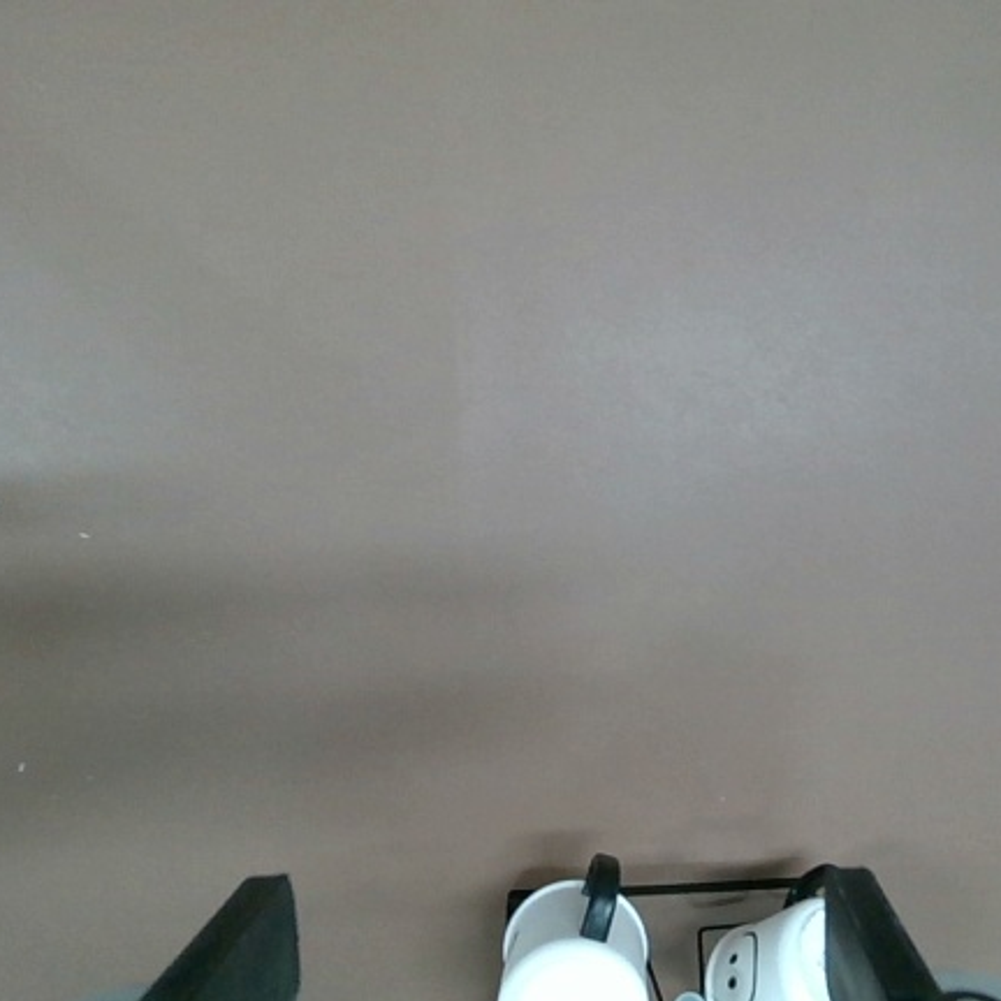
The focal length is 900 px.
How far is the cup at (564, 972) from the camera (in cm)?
51.3
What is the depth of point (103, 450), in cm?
60.0
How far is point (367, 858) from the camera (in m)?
0.65
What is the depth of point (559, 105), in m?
0.58
